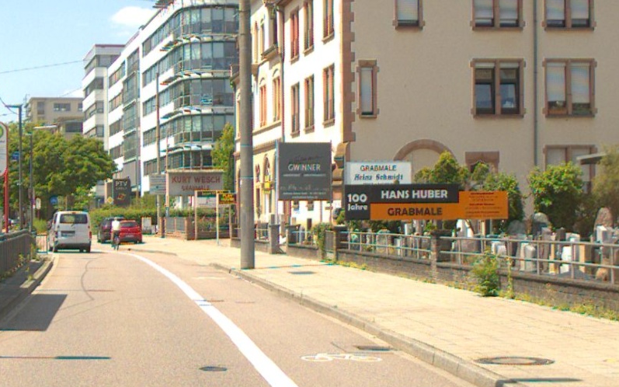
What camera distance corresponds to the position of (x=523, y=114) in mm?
51615

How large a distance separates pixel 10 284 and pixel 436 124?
2879 cm

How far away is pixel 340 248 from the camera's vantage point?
3622cm

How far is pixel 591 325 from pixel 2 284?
42.5 feet

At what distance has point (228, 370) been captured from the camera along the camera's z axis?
12495 millimetres

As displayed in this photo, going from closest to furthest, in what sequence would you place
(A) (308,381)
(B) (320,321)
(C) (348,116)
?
(A) (308,381)
(B) (320,321)
(C) (348,116)

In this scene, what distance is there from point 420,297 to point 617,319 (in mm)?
5604

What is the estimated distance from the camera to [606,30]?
170 feet

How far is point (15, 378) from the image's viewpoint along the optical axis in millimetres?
11536

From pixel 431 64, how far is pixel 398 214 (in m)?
14.9

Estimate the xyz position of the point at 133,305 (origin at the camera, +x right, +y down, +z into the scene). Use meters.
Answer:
(-2.99, 1.82, 21.09)

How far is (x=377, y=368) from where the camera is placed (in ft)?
42.4

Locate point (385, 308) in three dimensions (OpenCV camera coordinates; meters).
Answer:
(1.15, 1.68, 19.44)

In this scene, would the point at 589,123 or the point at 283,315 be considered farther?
the point at 589,123

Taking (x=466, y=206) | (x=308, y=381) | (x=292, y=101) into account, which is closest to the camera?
(x=308, y=381)

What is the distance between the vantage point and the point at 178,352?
14162 mm

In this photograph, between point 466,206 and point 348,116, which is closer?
point 466,206

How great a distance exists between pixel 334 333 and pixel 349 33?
34.4 m

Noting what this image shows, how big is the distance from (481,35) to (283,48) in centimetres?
1323

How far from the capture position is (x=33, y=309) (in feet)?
65.7

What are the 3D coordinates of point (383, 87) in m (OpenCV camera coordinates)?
(2.88, -4.01, 50.41)

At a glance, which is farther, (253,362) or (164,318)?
(164,318)

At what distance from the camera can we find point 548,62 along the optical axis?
5205cm
